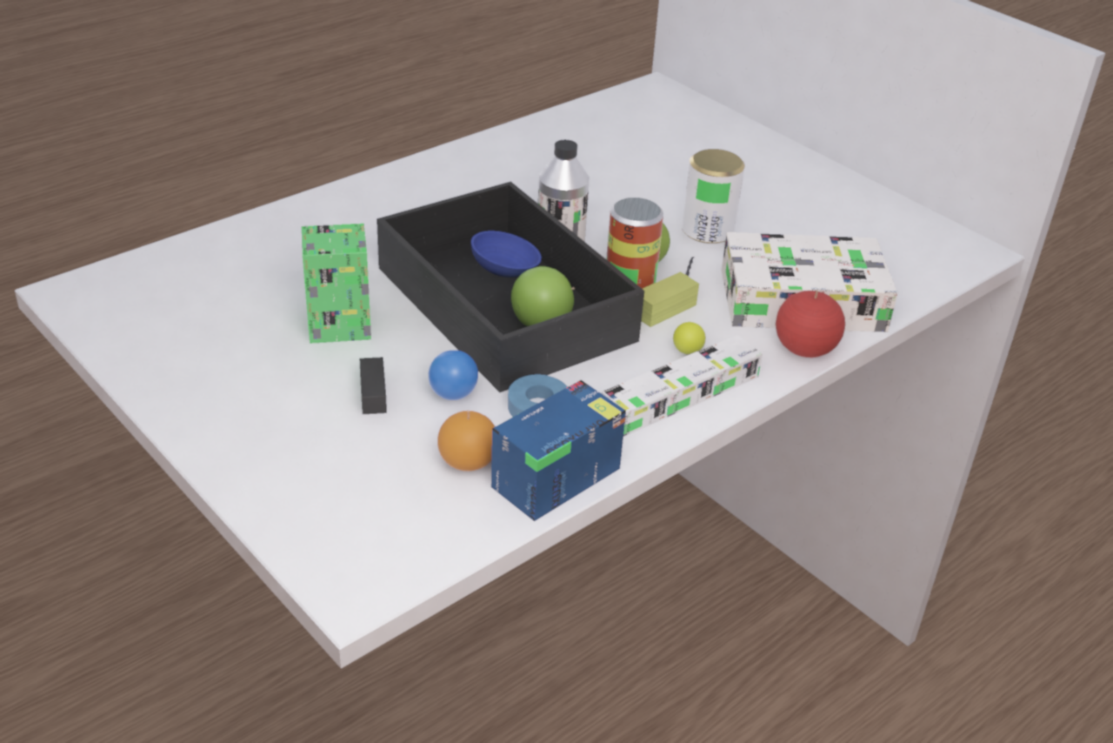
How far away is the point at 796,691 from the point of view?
2167 millimetres

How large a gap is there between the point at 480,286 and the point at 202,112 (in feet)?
7.732

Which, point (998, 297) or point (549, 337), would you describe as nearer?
point (549, 337)

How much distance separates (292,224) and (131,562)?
2.907 feet

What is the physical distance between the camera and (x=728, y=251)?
1.662 m

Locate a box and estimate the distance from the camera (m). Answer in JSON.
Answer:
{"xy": [556, 449], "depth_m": 1.286}

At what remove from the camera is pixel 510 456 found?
1.304 meters

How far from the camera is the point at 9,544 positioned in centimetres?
234.7

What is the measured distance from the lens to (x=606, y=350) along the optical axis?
1.552 metres

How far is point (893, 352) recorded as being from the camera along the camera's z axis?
2.029m

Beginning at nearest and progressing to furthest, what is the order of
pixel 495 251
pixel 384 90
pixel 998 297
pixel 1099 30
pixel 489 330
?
pixel 489 330 → pixel 495 251 → pixel 998 297 → pixel 384 90 → pixel 1099 30

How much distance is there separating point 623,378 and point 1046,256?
2.171m

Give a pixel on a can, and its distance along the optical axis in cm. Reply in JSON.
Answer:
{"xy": [712, 195], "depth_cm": 171.8}

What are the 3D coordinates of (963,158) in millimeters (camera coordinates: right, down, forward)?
(565, -295, 1797)

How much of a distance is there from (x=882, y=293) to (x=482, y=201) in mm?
528

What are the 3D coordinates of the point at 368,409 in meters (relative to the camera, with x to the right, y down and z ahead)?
(-0.209, 0.042, 1.439)

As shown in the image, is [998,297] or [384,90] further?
[384,90]

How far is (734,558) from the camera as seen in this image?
7.897 feet

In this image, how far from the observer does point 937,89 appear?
178.6cm
